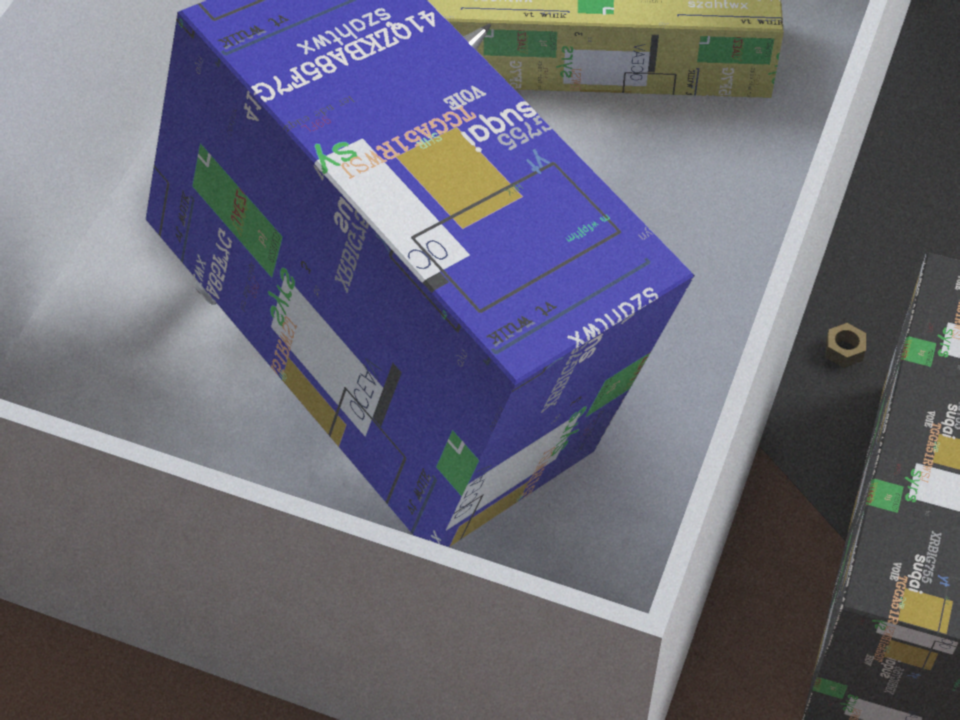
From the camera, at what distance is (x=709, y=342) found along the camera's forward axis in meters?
0.623

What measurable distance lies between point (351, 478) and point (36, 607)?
0.109 metres

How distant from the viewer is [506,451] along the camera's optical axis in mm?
481

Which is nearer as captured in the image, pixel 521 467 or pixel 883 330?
pixel 521 467

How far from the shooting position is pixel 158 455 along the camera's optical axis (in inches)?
18.00

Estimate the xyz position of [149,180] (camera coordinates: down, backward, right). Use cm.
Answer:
(-6.7, -66.7, -12.4)

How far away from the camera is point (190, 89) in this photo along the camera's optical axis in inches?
19.58

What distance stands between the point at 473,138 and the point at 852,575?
158 millimetres

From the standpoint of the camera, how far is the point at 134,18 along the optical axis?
63.8 cm

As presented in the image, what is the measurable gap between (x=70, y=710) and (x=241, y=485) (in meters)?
0.137

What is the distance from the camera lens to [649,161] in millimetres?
672

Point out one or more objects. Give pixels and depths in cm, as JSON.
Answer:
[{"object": "nut", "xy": [849, 337], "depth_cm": 62.4}]

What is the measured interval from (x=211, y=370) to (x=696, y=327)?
0.170 metres

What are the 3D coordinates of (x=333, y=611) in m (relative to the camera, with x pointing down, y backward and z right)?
(0.068, -0.483, -0.040)

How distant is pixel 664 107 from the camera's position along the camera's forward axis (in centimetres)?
68.8

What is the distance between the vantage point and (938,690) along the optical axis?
50.1cm

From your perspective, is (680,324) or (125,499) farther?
(680,324)
